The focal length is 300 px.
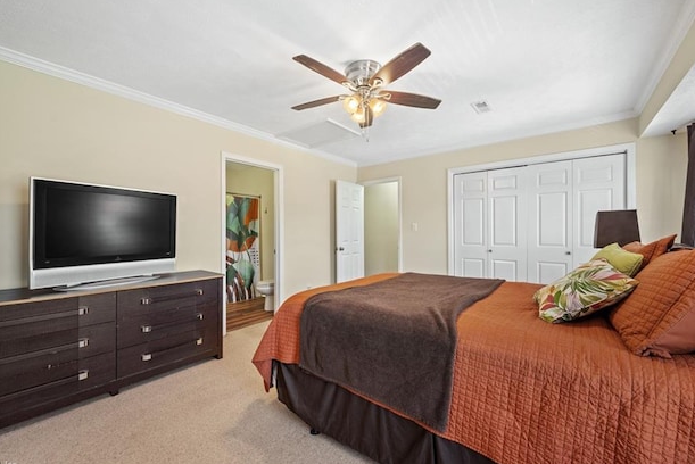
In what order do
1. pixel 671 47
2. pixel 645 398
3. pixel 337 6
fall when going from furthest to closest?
pixel 671 47, pixel 337 6, pixel 645 398

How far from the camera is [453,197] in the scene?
435 centimetres

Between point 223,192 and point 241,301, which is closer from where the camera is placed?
point 223,192

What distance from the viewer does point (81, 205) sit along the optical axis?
2.10 metres

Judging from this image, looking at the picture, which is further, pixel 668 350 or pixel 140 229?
pixel 140 229

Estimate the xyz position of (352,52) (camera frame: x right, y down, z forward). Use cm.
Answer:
(3, -124, 204)

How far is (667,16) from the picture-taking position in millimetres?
1739

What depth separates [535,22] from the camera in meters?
1.79

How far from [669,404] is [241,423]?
76.7 inches

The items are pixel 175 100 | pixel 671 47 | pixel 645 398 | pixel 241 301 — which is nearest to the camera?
pixel 645 398

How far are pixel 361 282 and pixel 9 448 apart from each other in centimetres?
223

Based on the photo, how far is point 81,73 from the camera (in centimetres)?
228

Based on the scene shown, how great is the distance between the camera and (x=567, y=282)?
4.80 feet

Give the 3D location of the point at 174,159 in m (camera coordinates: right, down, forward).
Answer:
(-1.72, -0.72, 2.92)

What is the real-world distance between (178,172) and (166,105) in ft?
2.09

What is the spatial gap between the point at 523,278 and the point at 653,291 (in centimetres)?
301

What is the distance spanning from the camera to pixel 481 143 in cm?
409

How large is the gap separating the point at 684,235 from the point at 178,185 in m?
4.70

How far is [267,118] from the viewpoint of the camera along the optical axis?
325 centimetres

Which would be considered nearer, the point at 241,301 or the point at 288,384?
the point at 288,384

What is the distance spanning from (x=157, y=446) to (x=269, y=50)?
2.50 m

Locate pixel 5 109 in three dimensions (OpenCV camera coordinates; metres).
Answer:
(-2.39, -0.85, 2.02)

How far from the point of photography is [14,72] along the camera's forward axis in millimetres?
2053
